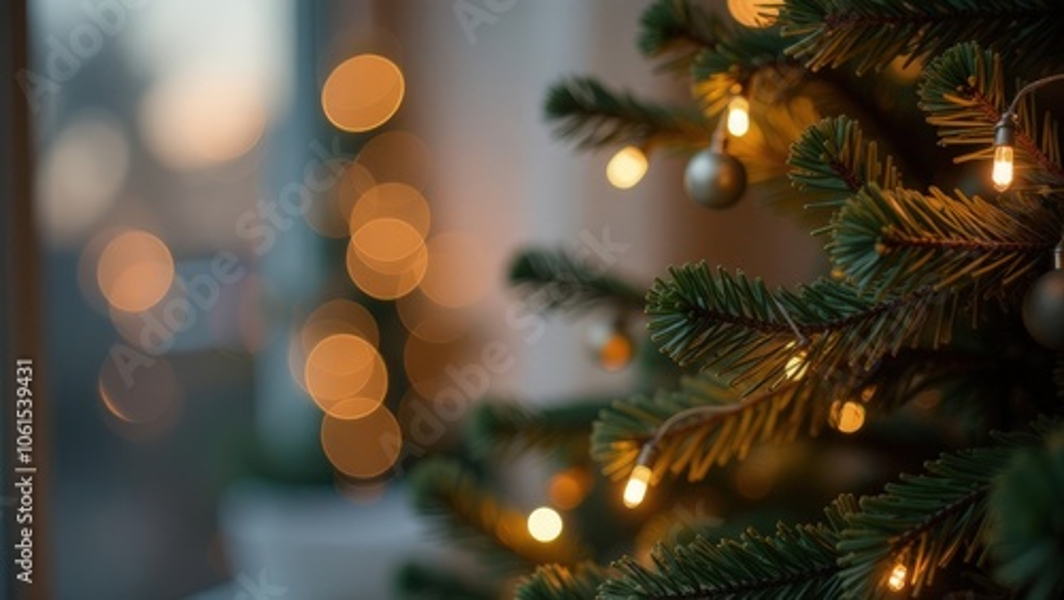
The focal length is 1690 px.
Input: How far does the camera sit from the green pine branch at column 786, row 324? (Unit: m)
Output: Maybe 0.713 m.
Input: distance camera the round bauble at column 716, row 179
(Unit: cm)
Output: About 85.0 cm from the camera.
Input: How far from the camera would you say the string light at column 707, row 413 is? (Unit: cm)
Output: Estimated at 81.1 cm.
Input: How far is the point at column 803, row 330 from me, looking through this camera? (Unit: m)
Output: Maybe 0.712 m.
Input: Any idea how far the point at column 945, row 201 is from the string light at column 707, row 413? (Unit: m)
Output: Best guess: 0.170 m.
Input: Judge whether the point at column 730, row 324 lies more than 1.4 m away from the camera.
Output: no
